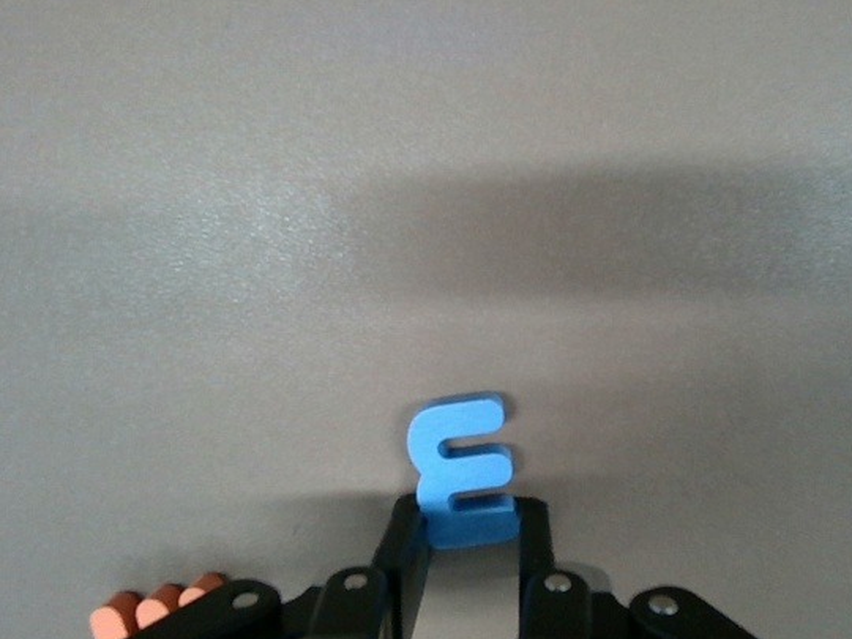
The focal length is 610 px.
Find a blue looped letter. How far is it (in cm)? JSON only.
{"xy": [470, 521], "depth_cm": 14.9}
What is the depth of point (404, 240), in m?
0.15
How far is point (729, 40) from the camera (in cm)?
14.3
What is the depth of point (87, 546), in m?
0.16
